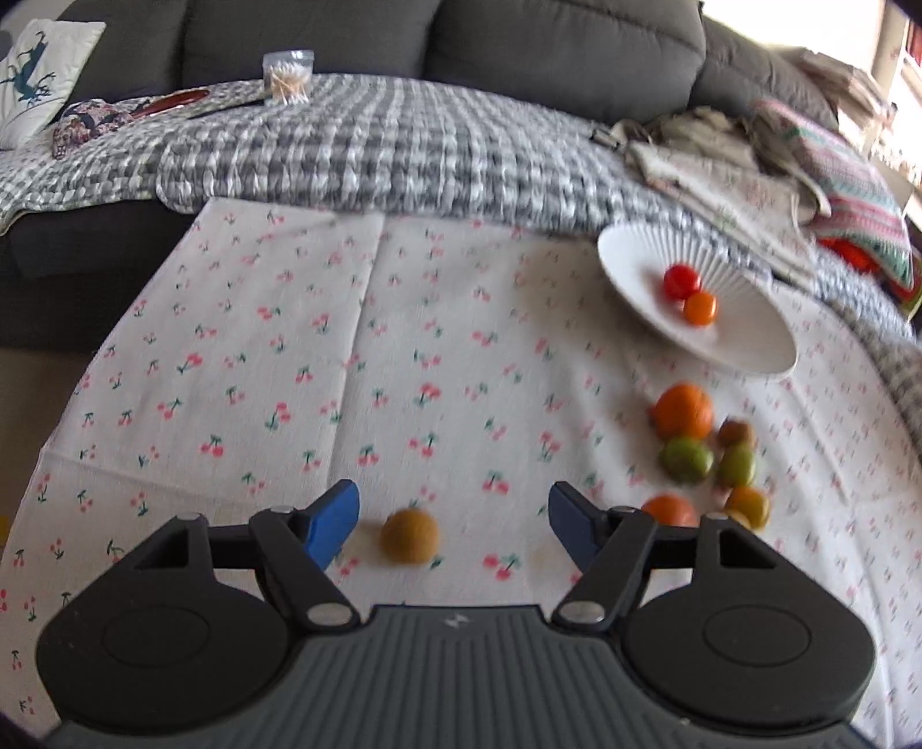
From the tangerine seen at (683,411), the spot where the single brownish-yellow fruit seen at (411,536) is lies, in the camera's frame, 16.6 cm left, 4.9 cm down and 7.1 cm back.
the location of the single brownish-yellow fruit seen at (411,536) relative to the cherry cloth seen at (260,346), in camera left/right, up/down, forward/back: 11.0 cm right, 9.1 cm down and 8.6 cm back
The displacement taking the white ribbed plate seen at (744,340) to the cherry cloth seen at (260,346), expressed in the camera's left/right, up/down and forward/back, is 40.4 cm left, 1.7 cm down and 7.7 cm back.
